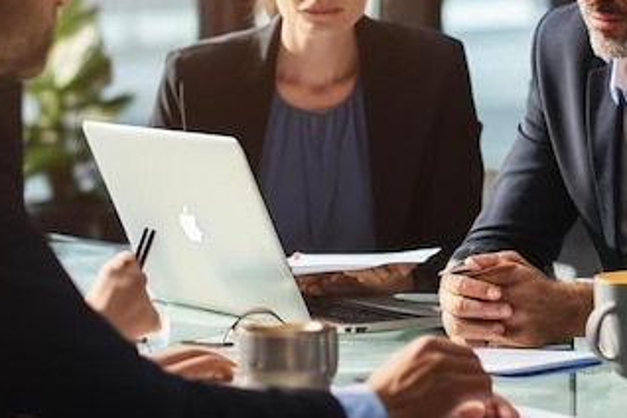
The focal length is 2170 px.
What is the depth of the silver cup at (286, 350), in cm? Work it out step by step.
Opposite edges: (235, 351), (338, 356)
True span ≈ 10.2 cm
Apparent span = sqrt((338 - 235)^2 + (356 - 351)^2) = 103 px
Distance from the camera = focal length * true span / apparent span = 2170 * 10.2 / 103 = 214.9 cm
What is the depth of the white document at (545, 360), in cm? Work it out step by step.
Opposite edges: (481, 362), (601, 362)
True span ≈ 13.9 cm
Apparent span = 601 - 481 = 120 px
Distance from the camera = focal length * true span / apparent span = 2170 * 13.9 / 120 = 251.4 cm
